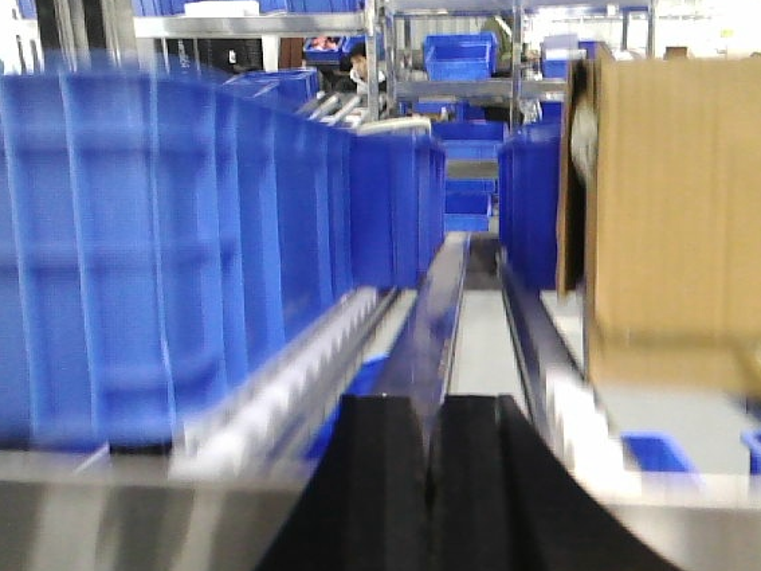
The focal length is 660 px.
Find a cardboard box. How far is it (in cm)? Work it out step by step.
Position in the image: (720, 241)
Edge pixels: (709, 61), (720, 387)
Size in pixels = √((720 − 709)² + (387 − 61)²) = 326 px
Real size ≈ 18.1 cm
Depth = focal length × real size / size in pixels = 660 × 18.1 / 326 = 36.6 cm
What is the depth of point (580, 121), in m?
0.374
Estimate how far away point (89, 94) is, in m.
0.263
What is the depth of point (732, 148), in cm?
35.9
